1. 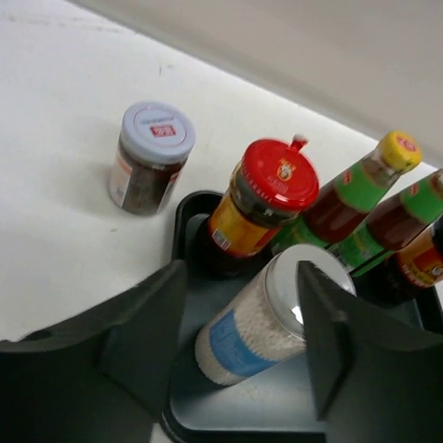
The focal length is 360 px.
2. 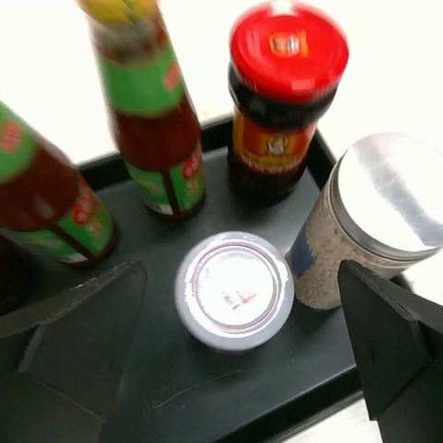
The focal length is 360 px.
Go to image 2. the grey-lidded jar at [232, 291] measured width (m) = 0.061
